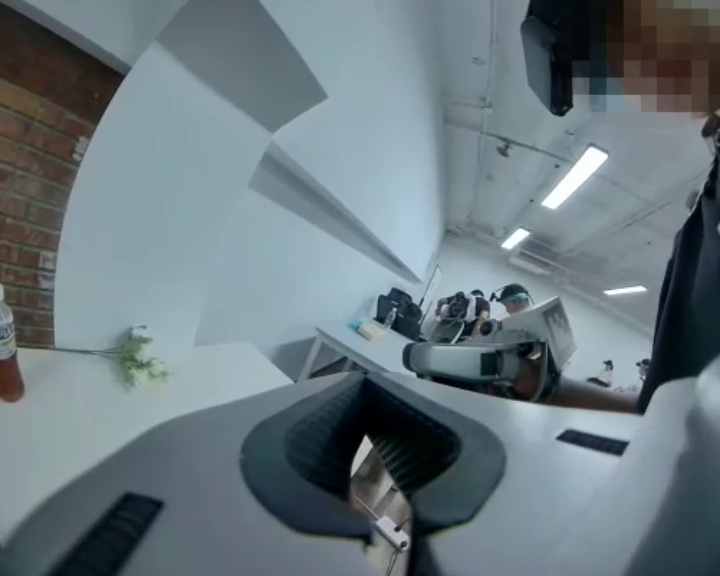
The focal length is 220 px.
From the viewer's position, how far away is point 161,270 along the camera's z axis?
16.22 inches

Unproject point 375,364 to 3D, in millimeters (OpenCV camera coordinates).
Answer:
(80, 394, 1103)

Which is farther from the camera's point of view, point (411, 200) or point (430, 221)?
point (430, 221)

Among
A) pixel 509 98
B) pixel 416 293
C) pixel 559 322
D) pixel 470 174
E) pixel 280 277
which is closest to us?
pixel 559 322

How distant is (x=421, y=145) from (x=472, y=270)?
10.519ft

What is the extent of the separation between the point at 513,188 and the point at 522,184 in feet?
0.57

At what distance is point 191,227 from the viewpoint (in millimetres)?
434

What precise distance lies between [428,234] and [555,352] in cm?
314.3

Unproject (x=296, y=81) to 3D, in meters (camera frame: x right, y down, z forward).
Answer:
(-0.144, -0.458, 0.353)

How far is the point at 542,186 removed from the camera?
2.14 meters

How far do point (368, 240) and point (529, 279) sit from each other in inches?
154.60

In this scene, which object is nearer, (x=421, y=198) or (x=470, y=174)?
(x=421, y=198)

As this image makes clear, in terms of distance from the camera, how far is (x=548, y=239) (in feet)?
10.39

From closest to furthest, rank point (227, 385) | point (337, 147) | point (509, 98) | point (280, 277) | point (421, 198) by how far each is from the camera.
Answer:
point (227, 385)
point (337, 147)
point (280, 277)
point (509, 98)
point (421, 198)

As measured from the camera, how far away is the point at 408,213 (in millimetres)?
1875

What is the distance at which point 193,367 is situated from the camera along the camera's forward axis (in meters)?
0.50

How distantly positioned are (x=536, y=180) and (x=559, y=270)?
2.41m

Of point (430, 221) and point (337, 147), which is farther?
point (430, 221)

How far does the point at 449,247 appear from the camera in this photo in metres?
4.26

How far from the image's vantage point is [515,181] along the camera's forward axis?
2351 mm

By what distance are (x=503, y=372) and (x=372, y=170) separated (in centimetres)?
113.5

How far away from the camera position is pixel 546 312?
0.557 feet

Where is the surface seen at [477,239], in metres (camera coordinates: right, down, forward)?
(2.395, -0.960, 4.028)
